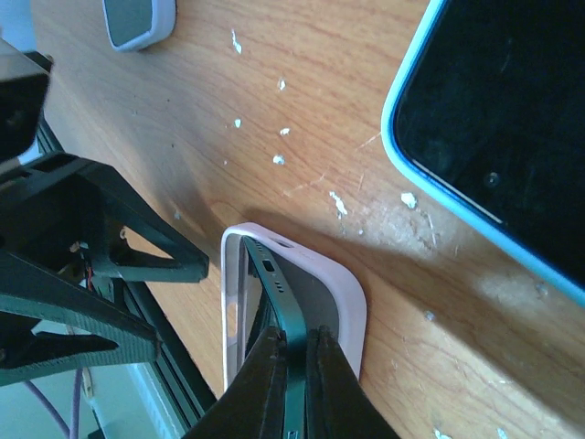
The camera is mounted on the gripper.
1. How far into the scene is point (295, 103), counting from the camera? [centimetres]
12.5 centimetres
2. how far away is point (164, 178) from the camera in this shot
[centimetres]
22.6 centimetres
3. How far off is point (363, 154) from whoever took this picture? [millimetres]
108 millimetres
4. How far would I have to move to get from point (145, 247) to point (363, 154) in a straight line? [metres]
0.229 metres
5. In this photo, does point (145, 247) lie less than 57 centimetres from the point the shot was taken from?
yes
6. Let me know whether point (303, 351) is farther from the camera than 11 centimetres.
no
